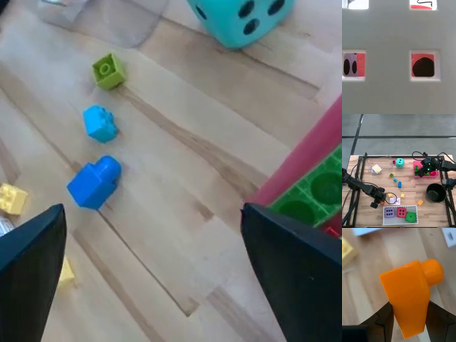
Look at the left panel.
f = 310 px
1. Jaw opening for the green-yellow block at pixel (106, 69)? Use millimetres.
40
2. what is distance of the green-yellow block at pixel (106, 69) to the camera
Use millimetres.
377
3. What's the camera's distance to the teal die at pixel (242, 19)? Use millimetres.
270
